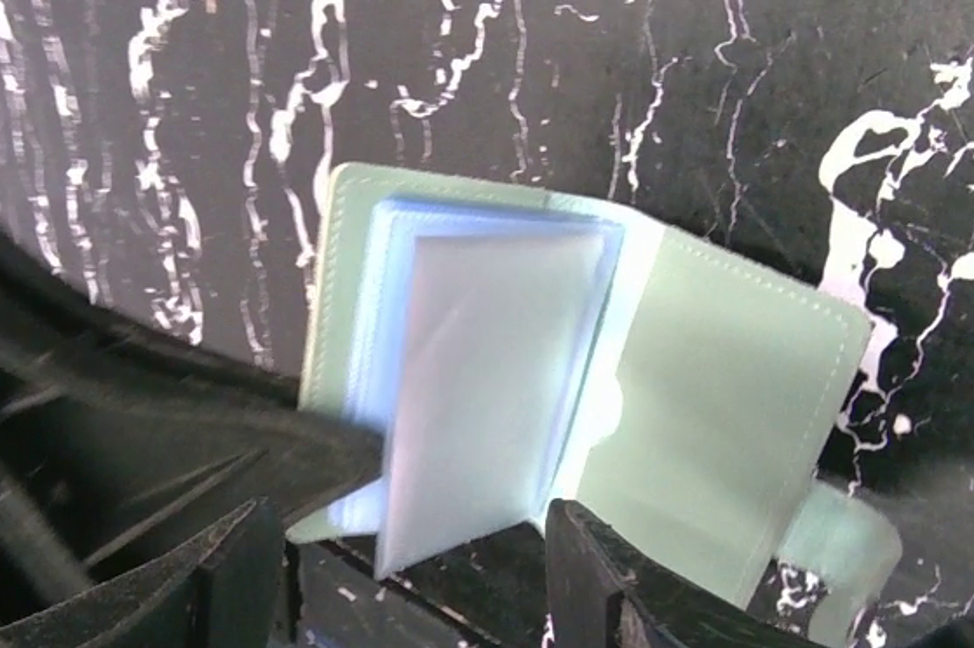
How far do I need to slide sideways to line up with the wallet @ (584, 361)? 46 millimetres right
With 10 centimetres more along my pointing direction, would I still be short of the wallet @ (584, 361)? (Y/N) N
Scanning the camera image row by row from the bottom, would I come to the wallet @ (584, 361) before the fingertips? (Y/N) N
